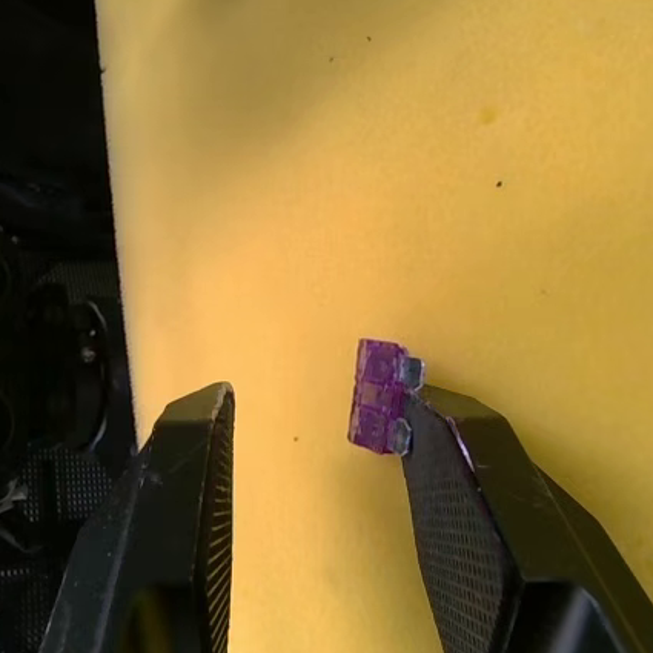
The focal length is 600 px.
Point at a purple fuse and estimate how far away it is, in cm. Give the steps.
Pixel: (389, 371)
Opposite edges: (380, 452), (393, 343)
Size in the image = √((393 - 380)² + (452 - 343)²) = 110 px
Real size ≈ 1.8 cm
Distance from the camera = focal length · real size / size in the image = 600 · 1.8 / 110 = 9.8 cm
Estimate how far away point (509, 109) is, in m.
0.094
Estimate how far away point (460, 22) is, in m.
0.102
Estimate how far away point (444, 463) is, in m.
0.077
